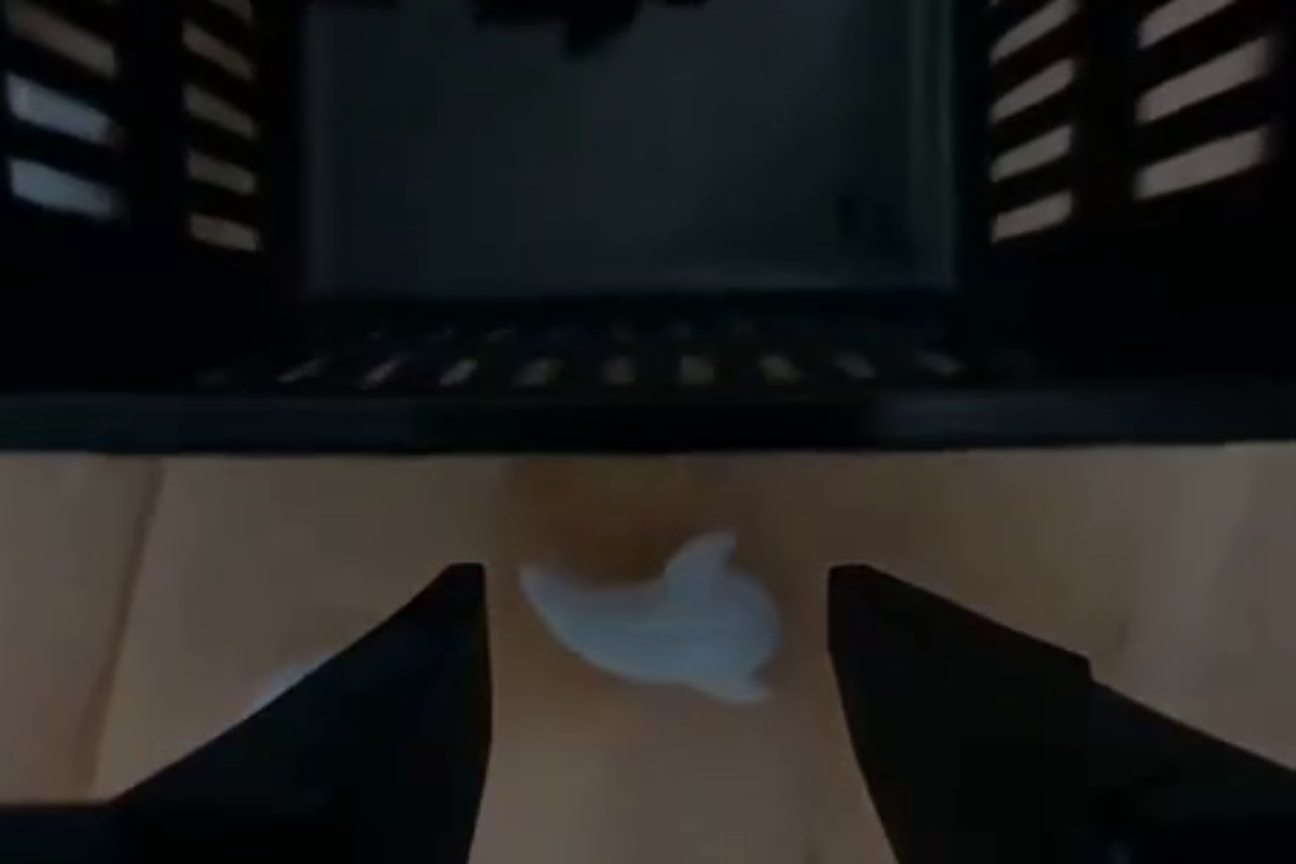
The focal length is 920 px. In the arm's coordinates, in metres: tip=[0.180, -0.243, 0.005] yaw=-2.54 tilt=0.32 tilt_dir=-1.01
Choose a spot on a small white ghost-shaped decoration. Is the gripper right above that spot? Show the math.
Small white ghost-shaped decoration: at (680, 629)
Spot straight below the gripper: (670, 584)
Gap right in the image ≈ 0.001 m
Gap up in the image ≈ -0.007 m
Image right, in the arm's axes = (cos(yaw), sin(yaw)) = (cos(-2.54), sin(-2.54)) = (-0.824, -0.566)
Image up, in the arm's axes = (-sin(yaw), cos(yaw)) = (0.566, -0.824)
Move = gap right * image right + gap up * image up = 0.001 * (-0.824, -0.566) + (-0.007) * (0.566, -0.824) = (-0.005, 0.005) m
New position = tip + move = (0.180, -0.243) + (-0.005, 0.005) = (0.175, -0.238) m
Length of the move = sqrt((-0.005)^2 + 0.005^2) = 0.007 m
Lined up (within 0.02 m)? 0.007 < 0.02, so yes
